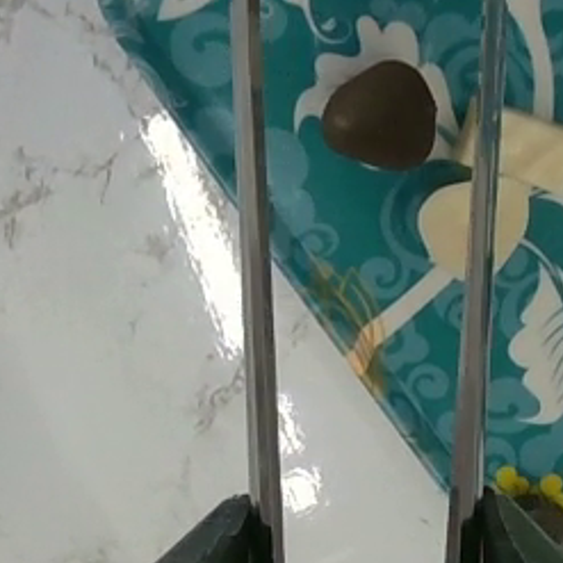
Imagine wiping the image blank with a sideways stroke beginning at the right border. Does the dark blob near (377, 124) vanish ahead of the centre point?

Yes.

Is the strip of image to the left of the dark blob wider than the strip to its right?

Yes.

